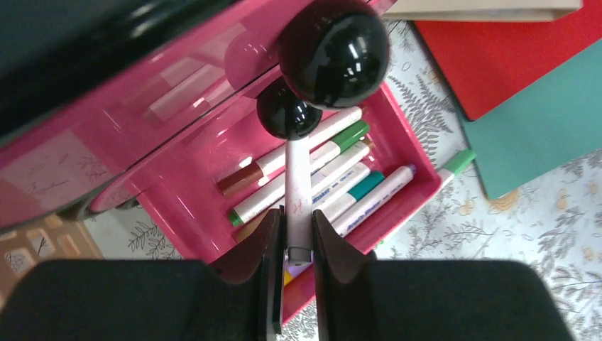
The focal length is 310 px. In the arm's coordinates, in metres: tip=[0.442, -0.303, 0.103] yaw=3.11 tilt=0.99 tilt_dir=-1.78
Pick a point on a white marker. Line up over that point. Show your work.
White marker: pixel (383, 192)
Where the gripper would land: (298, 212)
Error right in the image ~ 0.078 m
Error up in the image ~ 0.011 m
Image right, in the arm's axes = (cos(yaw), sin(yaw)) = (cos(3.11), sin(3.11)) = (-1.000, 0.032)
Image up, in the arm's axes = (-sin(yaw), cos(yaw)) = (-0.032, -1.000)
Move = error right * image right + error up * image up = 0.078 * (-1.000, 0.032) + 0.011 * (-0.032, -1.000) = (-0.078, -0.009) m
Target = tip + move = (0.442, -0.303) + (-0.078, -0.009) = (0.364, -0.312) m
Length of the move = sqrt((-0.078)**2 + (-0.009)**2) = 0.079 m
Lined up before the move (within 0.02 m)? 0.079 >= 0.02, so no
